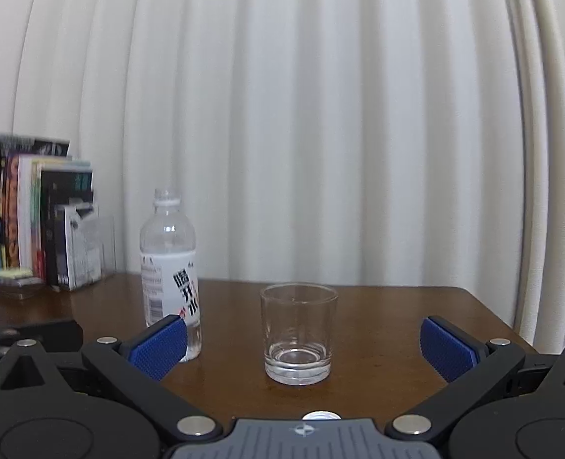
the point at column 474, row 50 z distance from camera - 0.650 m
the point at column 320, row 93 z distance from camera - 0.703 m
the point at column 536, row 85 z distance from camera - 0.577 m
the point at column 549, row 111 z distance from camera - 0.574 m
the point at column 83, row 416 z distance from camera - 0.054 m
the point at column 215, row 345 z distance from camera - 0.410 m
